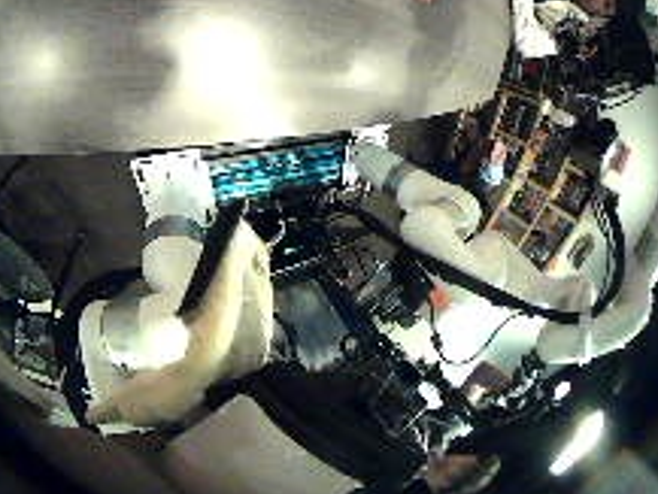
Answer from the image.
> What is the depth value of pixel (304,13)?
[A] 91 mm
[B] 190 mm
B
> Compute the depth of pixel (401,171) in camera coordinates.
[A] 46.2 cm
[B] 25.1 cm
A
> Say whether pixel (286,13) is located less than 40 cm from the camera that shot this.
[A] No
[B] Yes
B
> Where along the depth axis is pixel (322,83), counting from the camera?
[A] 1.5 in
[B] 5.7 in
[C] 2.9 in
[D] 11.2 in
D
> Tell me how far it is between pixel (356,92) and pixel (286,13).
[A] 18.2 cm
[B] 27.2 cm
A
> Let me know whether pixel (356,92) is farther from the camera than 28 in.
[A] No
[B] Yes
A
